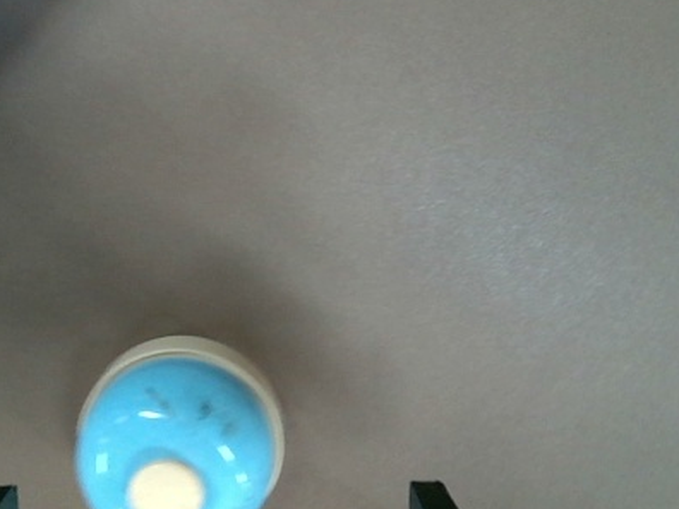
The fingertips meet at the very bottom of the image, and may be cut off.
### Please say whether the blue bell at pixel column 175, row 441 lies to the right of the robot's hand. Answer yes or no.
No.

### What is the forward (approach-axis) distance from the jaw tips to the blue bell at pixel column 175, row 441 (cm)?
1.8 centimeters more.

